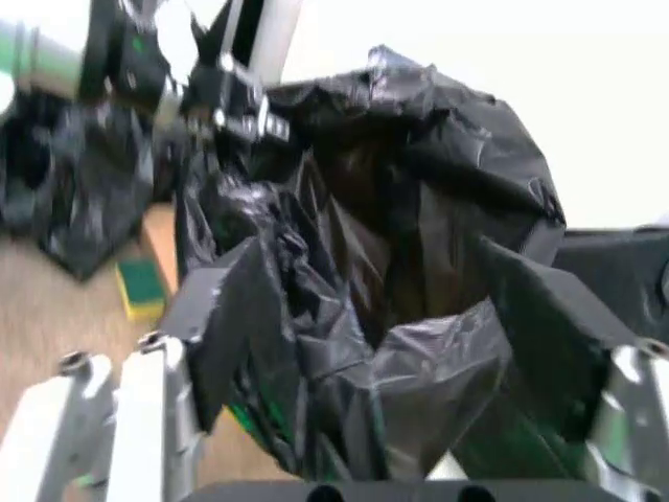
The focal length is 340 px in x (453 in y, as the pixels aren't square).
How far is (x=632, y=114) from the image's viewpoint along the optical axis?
37.7 centimetres

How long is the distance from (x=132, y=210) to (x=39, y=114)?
200 mm

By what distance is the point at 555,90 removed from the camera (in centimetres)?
42.9

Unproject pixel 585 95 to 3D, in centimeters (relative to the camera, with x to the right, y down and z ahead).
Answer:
(31.0, -14.3, 40.6)

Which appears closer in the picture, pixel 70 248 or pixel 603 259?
pixel 603 259

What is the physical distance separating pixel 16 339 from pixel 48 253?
0.488ft

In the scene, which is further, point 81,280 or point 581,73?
point 81,280

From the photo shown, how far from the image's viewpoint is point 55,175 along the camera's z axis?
0.614 m

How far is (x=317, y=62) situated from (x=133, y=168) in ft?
1.441

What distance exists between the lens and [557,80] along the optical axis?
1.401 feet

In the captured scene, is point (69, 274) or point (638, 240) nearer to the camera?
point (638, 240)

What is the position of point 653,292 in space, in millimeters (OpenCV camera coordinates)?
(334, 30, 346)

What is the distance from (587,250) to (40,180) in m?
0.845

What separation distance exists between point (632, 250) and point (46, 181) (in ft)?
2.866

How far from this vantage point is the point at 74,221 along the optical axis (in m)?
0.642

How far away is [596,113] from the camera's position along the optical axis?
0.399 meters

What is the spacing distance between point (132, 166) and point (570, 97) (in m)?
0.800

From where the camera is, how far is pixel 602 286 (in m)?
0.374

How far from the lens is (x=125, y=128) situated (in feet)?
2.410

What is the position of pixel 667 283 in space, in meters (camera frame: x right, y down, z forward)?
(0.341, 0.023, 0.340)

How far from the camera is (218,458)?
0.560 m
